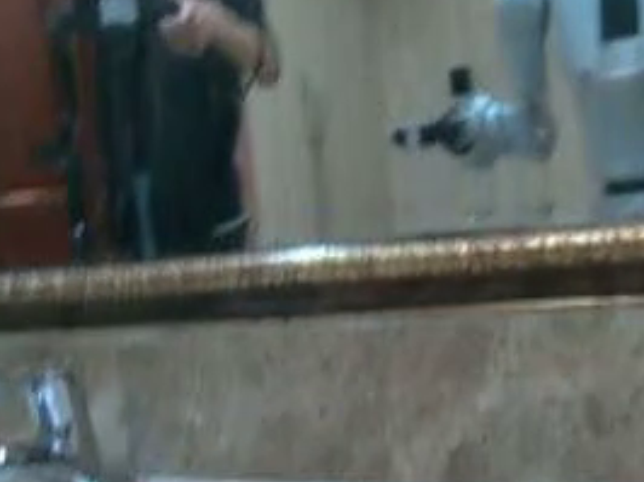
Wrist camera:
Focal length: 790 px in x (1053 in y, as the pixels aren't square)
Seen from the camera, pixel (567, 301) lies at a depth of 25 in.
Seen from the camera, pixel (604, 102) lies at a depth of 53 in.
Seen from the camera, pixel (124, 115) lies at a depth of 67 in.
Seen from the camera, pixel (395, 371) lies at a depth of 28 in.
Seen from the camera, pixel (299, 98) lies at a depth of 108 in.
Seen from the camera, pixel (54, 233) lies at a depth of 89 in.
